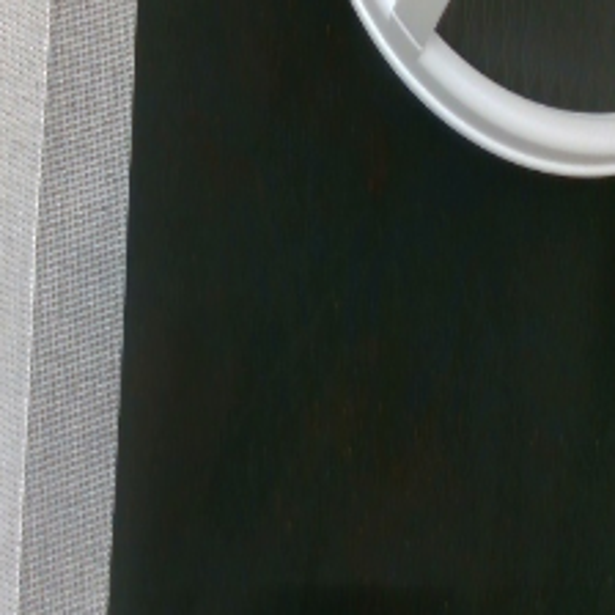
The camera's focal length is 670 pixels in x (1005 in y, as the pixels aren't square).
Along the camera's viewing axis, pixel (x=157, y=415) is 329mm out.
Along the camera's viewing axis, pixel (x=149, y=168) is 335mm out.
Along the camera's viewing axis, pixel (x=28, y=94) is 332mm out.
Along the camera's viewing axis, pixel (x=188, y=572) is 327mm out.
